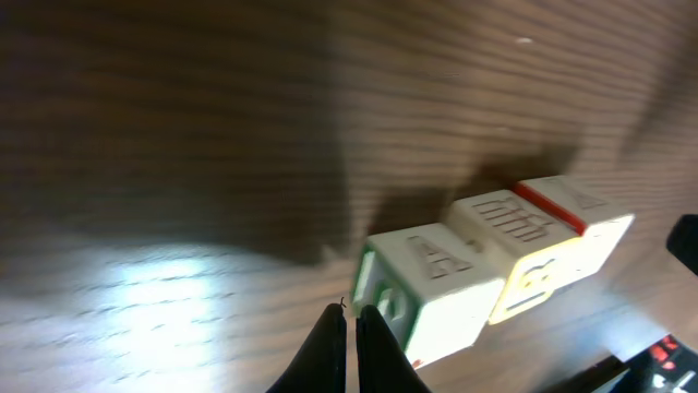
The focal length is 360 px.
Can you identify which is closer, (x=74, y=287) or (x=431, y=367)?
(x=74, y=287)

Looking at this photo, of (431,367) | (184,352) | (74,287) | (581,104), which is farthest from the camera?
(431,367)

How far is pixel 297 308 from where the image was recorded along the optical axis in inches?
4.43

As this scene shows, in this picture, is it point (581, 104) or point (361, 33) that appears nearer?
point (361, 33)

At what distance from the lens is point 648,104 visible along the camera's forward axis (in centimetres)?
15.3

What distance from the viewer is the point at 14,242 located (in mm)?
66

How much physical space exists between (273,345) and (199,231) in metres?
0.054

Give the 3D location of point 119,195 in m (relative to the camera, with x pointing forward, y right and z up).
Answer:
(0.070, -0.046, 0.000)

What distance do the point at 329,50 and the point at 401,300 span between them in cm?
6.3

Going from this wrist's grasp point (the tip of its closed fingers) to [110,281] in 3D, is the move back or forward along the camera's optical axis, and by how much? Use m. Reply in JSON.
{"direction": "back", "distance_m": 0.017}

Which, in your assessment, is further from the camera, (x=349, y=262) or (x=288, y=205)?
(x=349, y=262)

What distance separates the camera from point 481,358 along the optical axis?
21.8 cm

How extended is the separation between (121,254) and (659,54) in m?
0.193

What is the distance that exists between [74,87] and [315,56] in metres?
0.043

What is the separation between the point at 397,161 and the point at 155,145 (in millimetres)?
60

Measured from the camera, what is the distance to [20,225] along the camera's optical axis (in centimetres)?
6.4

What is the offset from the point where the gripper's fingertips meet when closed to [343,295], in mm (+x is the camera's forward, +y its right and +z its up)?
(25, -2, 1)

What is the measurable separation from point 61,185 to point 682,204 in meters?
0.346

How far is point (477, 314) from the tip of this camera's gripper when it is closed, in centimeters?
3.7

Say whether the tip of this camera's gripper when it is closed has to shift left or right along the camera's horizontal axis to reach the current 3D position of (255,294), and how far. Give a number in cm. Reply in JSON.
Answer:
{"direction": "left", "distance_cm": 2.6}

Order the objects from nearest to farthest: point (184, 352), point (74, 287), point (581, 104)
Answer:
point (74, 287) < point (184, 352) < point (581, 104)

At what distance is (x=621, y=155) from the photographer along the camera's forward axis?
16.5 centimetres

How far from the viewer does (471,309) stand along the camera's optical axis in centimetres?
9.8

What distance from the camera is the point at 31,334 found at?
0.076 metres

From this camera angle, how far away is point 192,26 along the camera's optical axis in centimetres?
6.1

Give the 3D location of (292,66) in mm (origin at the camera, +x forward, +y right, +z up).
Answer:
(73, -12, 27)

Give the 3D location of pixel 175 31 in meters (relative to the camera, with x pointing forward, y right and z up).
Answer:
(0.060, -0.030, 0.029)
